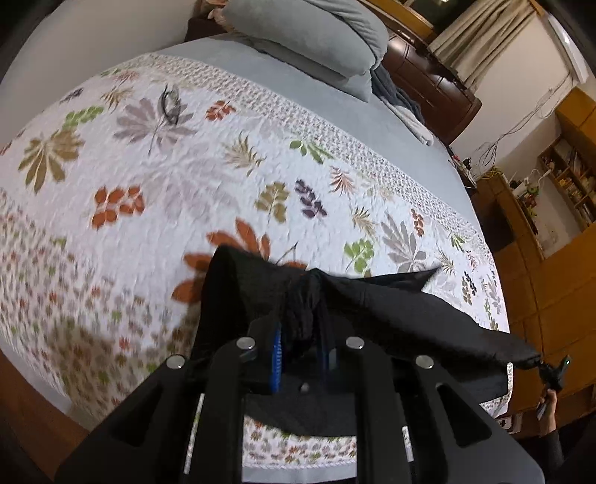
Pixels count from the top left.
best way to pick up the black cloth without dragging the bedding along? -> pinch only the black fabric, lift slowly
Along the viewing direction, how far away is the white leaf-print quilt seen at (167, 178)? Reply in plain English. -> 0.274 m.
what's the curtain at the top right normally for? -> covering a window, blocking light
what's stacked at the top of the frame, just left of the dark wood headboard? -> grey pillows
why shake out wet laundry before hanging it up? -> fewer wrinkles, faster drying
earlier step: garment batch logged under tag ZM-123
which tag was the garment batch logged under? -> ZM-123
what depth is the spot at (294, 63) at
Reply in plain English. -> 0.774 m or so.
